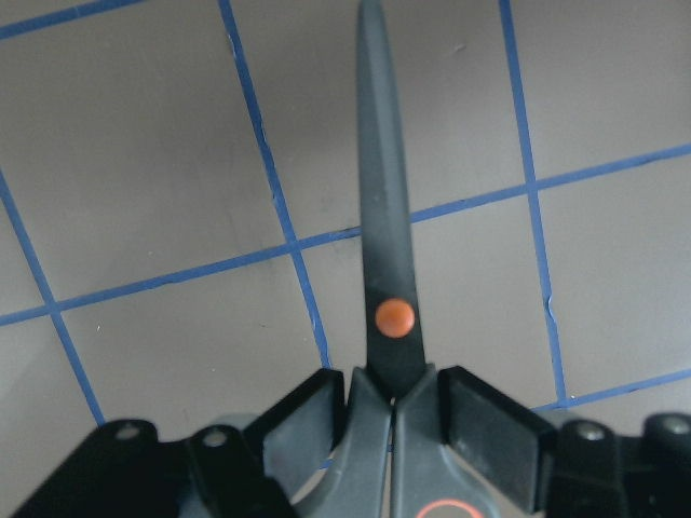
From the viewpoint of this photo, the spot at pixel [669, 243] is 50.6 cm away.
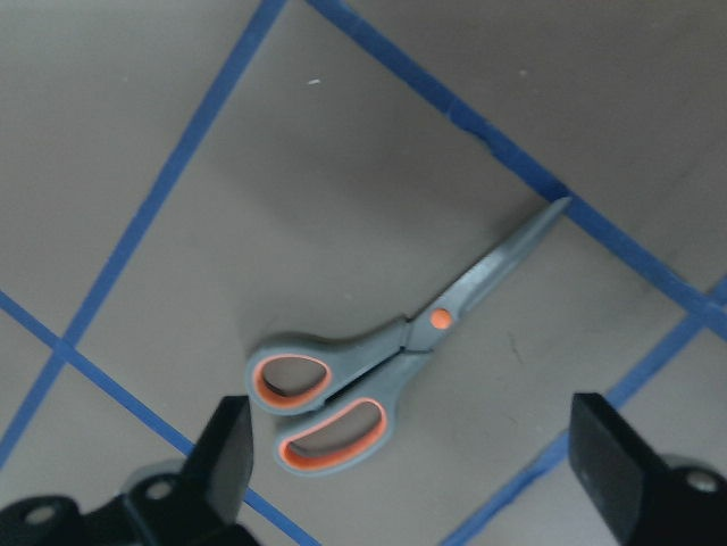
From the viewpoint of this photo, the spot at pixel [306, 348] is 27.3 cm away.
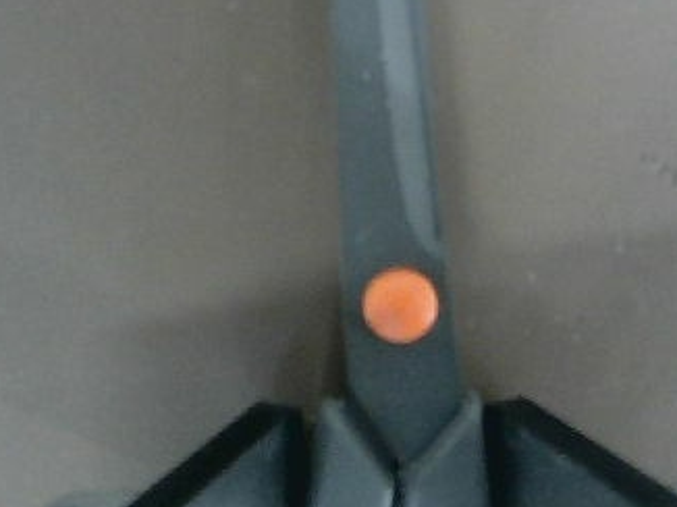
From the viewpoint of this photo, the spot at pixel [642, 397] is 15.1 cm away.
